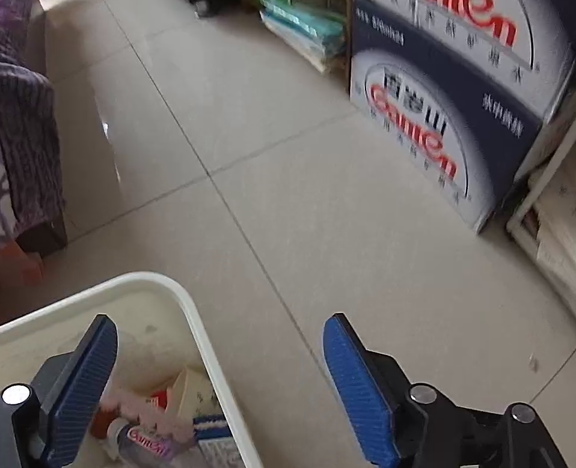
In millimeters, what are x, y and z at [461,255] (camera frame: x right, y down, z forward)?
(275, 33, 539)

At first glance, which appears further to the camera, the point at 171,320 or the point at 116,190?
the point at 116,190

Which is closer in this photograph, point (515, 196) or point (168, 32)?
point (515, 196)

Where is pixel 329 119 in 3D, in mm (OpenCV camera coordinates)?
(85, -218, 692)

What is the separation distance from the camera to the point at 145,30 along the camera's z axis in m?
0.950

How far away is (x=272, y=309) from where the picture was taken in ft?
1.660

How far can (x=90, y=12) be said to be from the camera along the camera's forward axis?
1.108m

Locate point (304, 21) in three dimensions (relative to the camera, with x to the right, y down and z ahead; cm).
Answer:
(4.7, -40.7, 63.5)

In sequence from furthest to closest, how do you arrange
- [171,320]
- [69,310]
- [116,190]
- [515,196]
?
1. [116,190]
2. [515,196]
3. [171,320]
4. [69,310]

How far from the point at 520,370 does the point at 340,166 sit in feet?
1.471

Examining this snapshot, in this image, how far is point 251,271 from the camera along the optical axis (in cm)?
53.6

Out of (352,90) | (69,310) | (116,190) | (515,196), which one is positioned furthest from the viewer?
(352,90)

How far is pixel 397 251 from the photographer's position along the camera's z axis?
54.6cm

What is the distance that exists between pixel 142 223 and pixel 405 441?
583mm

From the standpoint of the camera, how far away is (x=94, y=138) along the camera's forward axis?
0.701 meters

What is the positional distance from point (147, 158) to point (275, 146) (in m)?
0.244

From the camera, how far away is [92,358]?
8.3 cm

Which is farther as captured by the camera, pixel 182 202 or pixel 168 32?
pixel 168 32

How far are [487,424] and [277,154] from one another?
610 millimetres

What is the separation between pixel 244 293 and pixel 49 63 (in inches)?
40.30

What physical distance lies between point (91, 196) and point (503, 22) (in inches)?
27.96

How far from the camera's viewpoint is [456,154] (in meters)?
0.508

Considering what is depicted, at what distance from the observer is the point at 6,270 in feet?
1.570
